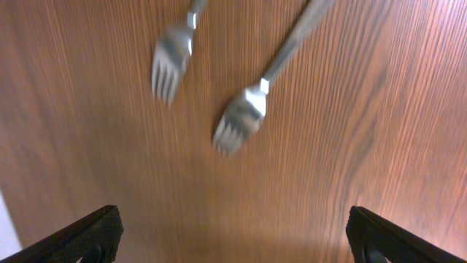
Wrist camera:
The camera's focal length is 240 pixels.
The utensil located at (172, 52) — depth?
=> 19.6 cm
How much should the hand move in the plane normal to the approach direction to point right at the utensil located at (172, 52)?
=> left by 5.0 cm / up by 4.9 cm
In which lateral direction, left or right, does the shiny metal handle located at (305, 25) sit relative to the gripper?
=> right
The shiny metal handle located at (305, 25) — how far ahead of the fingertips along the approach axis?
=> 11.8 cm
